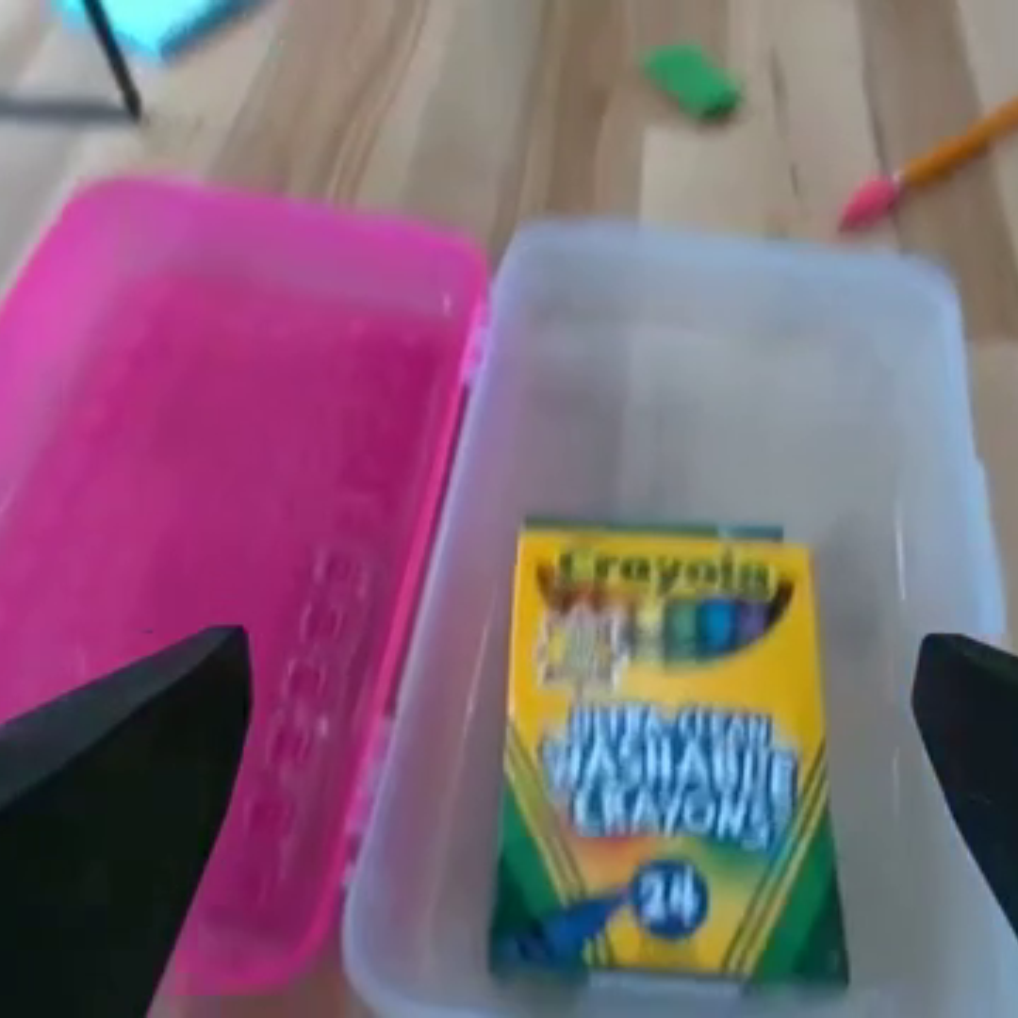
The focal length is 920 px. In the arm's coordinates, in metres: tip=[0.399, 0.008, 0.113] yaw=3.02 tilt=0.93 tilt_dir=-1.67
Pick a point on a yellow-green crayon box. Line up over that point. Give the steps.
Yellow-green crayon box: pixel (663, 759)
Going straight down, the gripper lands at: (590, 856)
Offset right in the image ≈ 0.017 m
Offset up in the image ≈ 0.019 m
Image right, in the arm's axes = (cos(yaw), sin(yaw)) = (cos(3.02), sin(3.02)) = (-0.993, 0.121)
Image up, in the arm's axes = (-sin(yaw), cos(yaw)) = (-0.121, -0.993)
Move = offset right · image right + offset up · image up = 0.017 · (-0.993, 0.121) + 0.019 · (-0.121, -0.993) = (-0.019, -0.017) m
New position = tip + move = (0.399, 0.008) + (-0.019, -0.017) = (0.380, -0.009) m
Length of the move = √((-0.019)² + (-0.017)²) = 0.025 m
Lined up already (within 0.02 m)? 0.025 ≥ 0.02, so no
